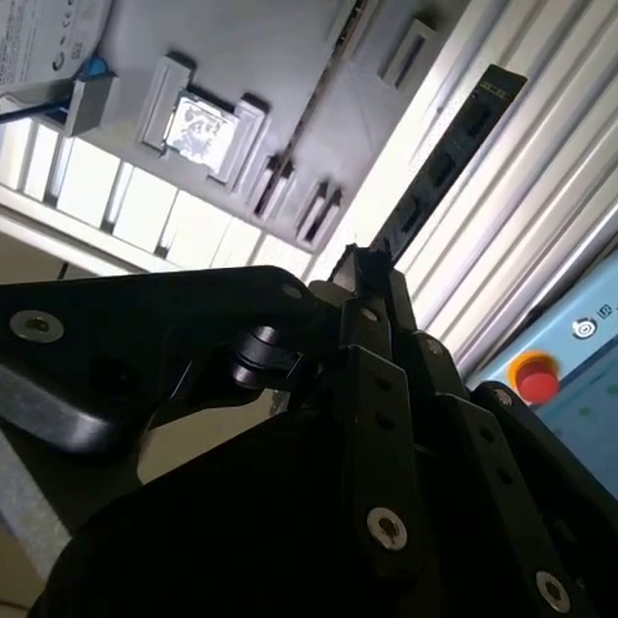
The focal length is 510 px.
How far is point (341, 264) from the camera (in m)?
0.164
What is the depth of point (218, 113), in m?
0.300
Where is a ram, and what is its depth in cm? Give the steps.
Location: (448, 146)
Edges: (387, 247), (508, 73)
Size in pixels = √((508 - 387)² + (247 - 73)²) = 212 px
Actual size ≈ 5.9 cm
Depth = focal length · actual size / size in pixels = 510 · 5.9 / 212 = 14.2 cm
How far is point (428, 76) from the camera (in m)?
0.304
